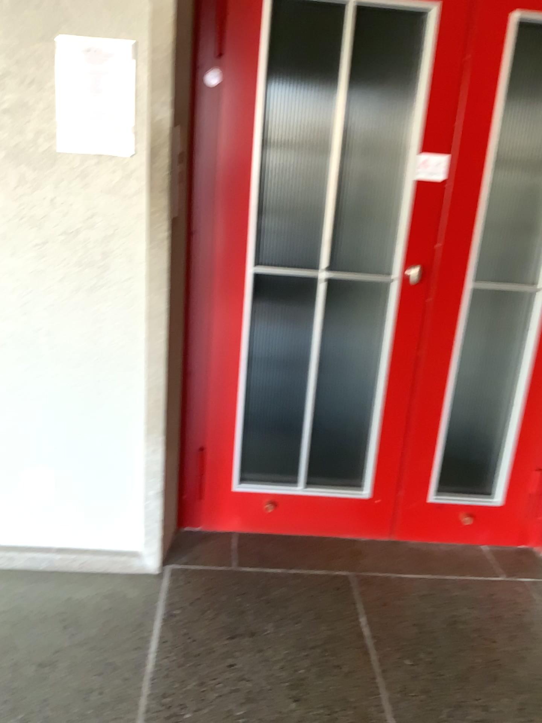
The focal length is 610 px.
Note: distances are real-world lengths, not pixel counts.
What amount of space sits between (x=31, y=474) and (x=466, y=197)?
1.77 m

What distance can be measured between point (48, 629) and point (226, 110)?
174cm

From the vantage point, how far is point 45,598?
200cm

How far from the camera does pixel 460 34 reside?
193cm

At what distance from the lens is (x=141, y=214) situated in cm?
184

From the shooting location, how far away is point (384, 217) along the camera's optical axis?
2.13 metres

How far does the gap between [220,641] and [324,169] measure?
5.19 ft

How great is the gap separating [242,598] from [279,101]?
320 cm

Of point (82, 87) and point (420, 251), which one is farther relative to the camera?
point (420, 251)

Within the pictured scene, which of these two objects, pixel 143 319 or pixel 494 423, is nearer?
pixel 143 319

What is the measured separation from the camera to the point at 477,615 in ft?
6.84

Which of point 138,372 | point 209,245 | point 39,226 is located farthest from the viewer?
point 209,245

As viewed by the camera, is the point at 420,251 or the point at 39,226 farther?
the point at 420,251

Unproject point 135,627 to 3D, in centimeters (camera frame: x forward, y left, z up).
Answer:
(190, 43, -84)

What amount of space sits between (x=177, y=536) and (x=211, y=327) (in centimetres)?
83

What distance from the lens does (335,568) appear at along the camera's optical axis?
228cm

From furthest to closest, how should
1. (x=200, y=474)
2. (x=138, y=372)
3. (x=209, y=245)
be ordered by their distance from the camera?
(x=200, y=474), (x=209, y=245), (x=138, y=372)

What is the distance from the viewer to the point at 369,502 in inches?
96.0

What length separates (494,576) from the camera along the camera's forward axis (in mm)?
2307

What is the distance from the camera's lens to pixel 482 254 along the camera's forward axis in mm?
2203

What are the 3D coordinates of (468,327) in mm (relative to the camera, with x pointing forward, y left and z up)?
(2316, -750, 121)

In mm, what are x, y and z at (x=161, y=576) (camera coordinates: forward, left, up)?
(2145, 394, -767)

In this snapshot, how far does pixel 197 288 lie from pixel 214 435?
0.57m
